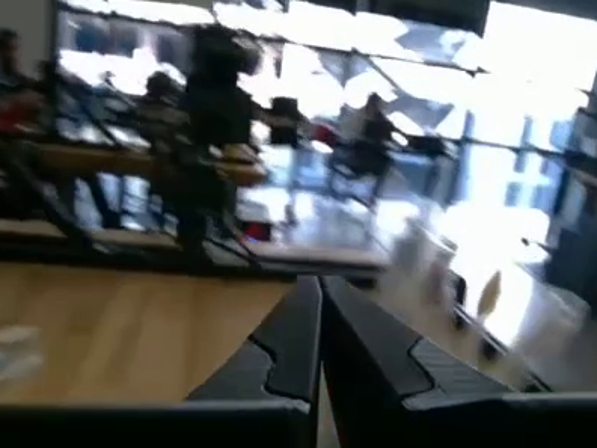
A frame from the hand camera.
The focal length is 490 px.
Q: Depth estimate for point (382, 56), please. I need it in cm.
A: approximately 401.4 cm
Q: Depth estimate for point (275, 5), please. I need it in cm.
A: approximately 384.3 cm
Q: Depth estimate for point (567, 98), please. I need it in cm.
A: approximately 393.0 cm
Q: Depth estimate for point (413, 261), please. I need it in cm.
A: approximately 36.0 cm
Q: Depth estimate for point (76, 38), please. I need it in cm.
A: approximately 333.2 cm
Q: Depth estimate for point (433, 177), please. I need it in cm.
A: approximately 427.2 cm
